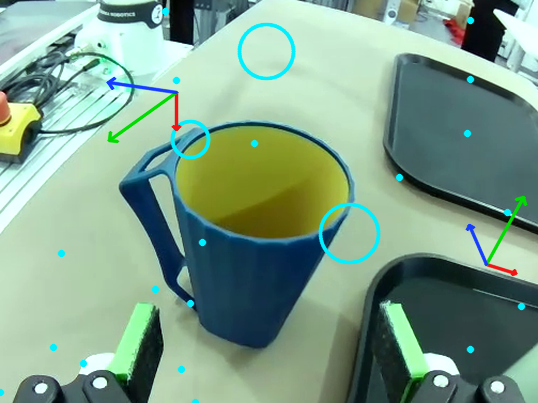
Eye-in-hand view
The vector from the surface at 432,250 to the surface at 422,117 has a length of twenty-two centimetres.
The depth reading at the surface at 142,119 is thirty-eight centimetres.
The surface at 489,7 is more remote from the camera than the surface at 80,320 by one hundred twenty centimetres.
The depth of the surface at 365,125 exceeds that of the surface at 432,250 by twelve centimetres.
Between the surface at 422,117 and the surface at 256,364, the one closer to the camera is the surface at 256,364.
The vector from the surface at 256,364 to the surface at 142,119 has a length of twenty-seven centimetres.
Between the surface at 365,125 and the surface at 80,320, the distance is thirty-four centimetres.
